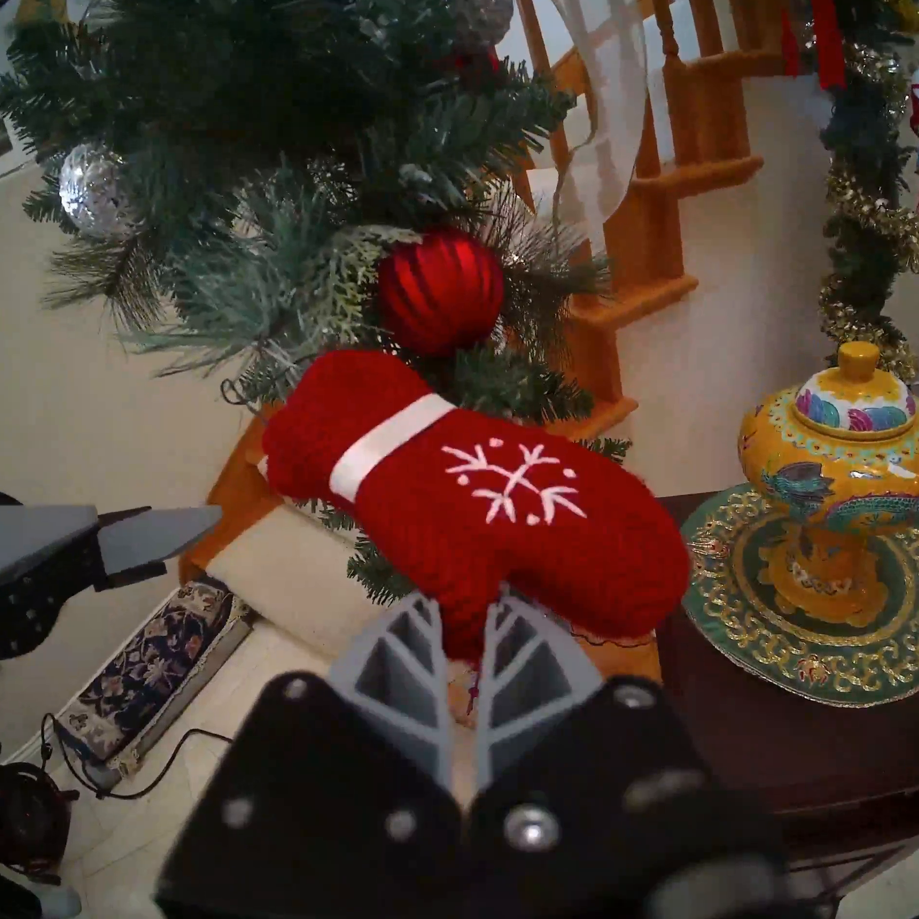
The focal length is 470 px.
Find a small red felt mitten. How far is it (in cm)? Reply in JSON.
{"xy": [475, 502], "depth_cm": 10.9}
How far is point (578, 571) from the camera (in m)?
0.106
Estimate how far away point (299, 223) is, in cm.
22.4
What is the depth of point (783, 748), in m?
0.279
